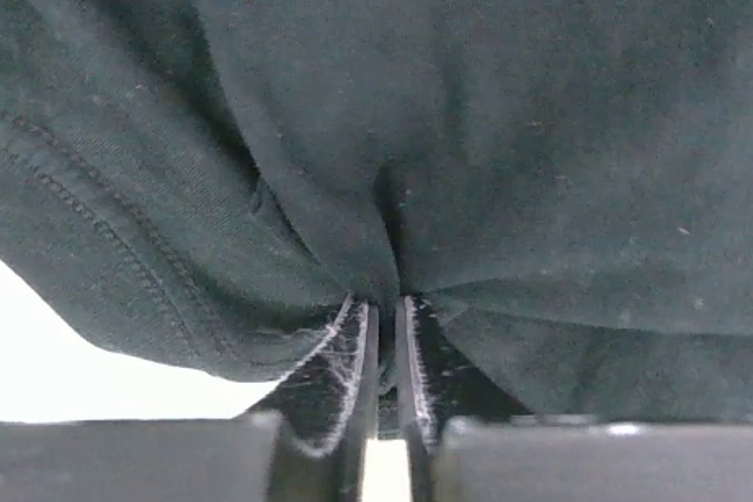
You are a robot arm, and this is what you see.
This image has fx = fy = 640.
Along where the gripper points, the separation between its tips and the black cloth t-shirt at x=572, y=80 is 1.7 centimetres.
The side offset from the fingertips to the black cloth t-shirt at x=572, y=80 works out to 3.6 centimetres right.
